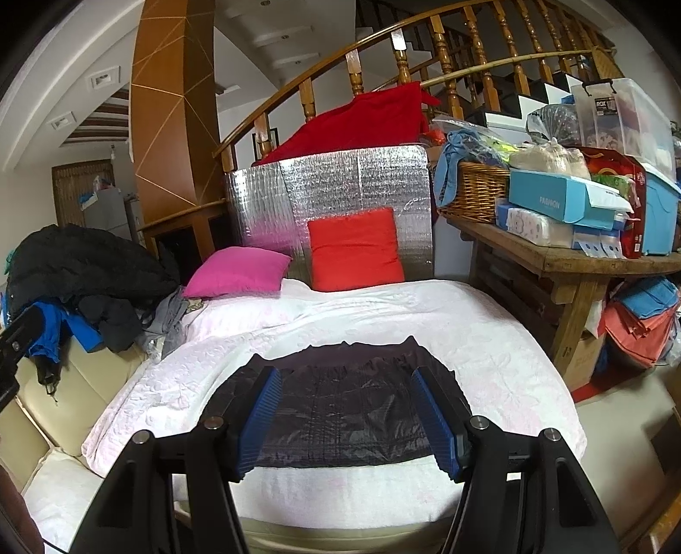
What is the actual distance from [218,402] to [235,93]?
472.9 cm

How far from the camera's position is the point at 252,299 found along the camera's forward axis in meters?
0.938

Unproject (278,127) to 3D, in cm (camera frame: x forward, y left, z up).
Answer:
(400.0, 107.2, 260.8)

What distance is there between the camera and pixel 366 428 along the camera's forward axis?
0.375 metres

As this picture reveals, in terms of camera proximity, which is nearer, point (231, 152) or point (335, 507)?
point (335, 507)

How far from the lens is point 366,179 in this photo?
1.197 metres

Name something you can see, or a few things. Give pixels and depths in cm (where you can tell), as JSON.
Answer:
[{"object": "wicker basket", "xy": [477, 194], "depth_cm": 79.6}, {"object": "dark garment", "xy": [347, 410], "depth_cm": 40.9}, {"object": "pink pillow", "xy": [237, 272], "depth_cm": 93.0}, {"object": "red pillow", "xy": [356, 250], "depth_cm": 117.4}, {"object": "wooden counter", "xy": [572, 259]}, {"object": "silver foil panel", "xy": [330, 194], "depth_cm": 124.1}]

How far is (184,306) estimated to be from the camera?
89.9 cm

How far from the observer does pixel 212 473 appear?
50mm

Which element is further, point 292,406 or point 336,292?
point 336,292

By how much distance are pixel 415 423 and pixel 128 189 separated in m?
5.721

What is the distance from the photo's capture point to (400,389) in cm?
44.3

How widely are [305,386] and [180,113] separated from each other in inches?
50.02

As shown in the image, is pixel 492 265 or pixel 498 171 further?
pixel 492 265

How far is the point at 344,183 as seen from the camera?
1.216 m

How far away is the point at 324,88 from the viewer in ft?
11.481

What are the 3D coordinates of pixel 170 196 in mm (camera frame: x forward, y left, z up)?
(1037, 804, 398)

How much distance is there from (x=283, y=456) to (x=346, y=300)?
65.3 cm
